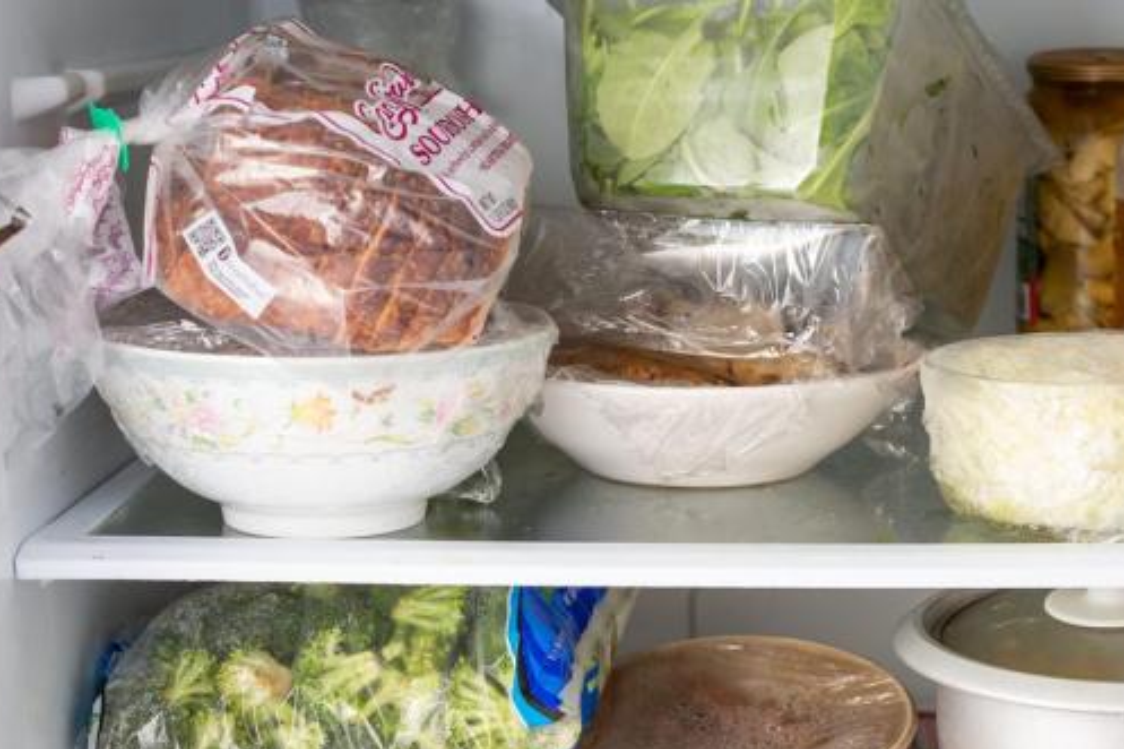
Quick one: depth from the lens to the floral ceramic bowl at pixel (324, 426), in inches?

about 61 in

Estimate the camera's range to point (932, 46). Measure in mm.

about 1742 mm

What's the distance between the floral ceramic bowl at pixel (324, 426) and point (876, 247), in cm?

about 35 cm

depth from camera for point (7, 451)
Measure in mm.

about 1535 mm

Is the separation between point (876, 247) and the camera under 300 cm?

yes

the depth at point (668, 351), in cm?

about 169 cm

